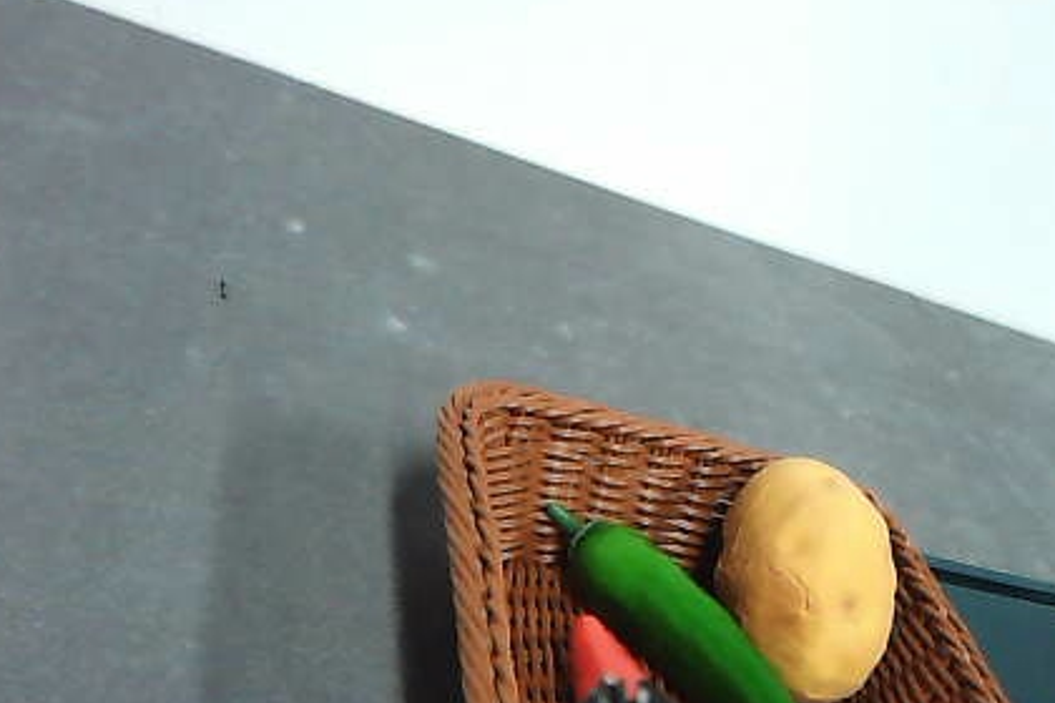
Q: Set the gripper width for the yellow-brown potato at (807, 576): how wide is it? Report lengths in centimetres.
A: 7cm
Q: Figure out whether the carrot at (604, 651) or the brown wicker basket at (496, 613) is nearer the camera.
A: the brown wicker basket
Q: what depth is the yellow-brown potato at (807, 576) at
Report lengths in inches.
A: 15in
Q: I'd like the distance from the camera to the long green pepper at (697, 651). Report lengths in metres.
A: 0.38m
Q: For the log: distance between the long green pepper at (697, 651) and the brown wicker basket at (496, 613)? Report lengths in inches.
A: 4in
